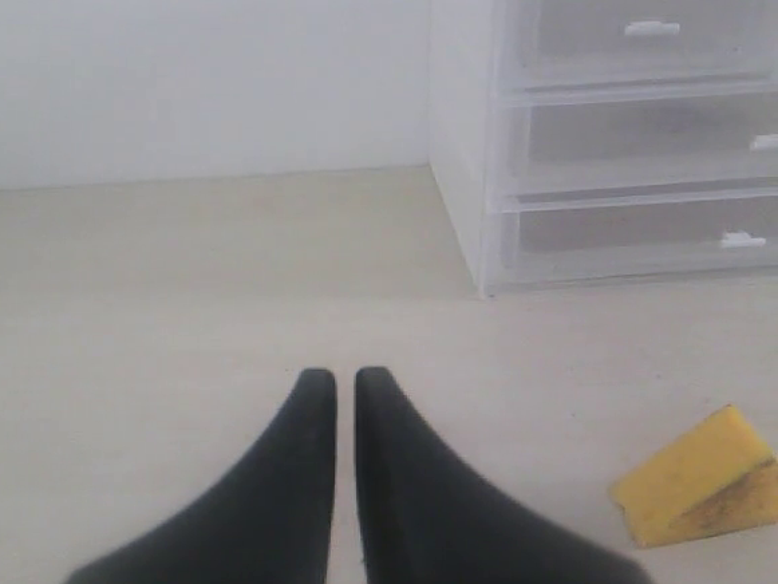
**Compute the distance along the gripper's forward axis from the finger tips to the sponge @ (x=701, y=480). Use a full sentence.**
Ignoring sideways offset, the sponge @ (x=701, y=480) is ahead of the fingertips along the tool axis by 14.5 cm.

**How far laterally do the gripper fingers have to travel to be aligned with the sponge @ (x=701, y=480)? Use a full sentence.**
With respect to the gripper tips, the lateral displacement of the sponge @ (x=701, y=480) is 15.7 cm to the right.

